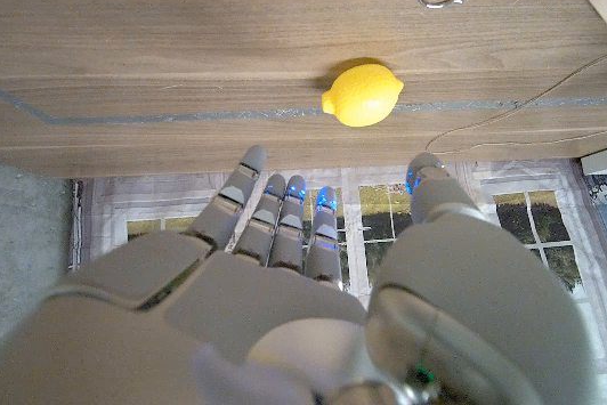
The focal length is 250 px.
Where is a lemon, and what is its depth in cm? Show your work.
Position in the image: (363, 94)
Edge pixels: (339, 76), (387, 116)
Size in the image = sqrt((387 - 339)^2 + (116 - 76)^2) = 62 px
True size ≈ 6.6 cm
Depth = focal length * true size / size in the image = 250 * 6.6 / 62 = 26.6 cm
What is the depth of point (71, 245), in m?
0.583
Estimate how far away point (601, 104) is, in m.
0.395
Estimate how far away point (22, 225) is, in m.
0.520
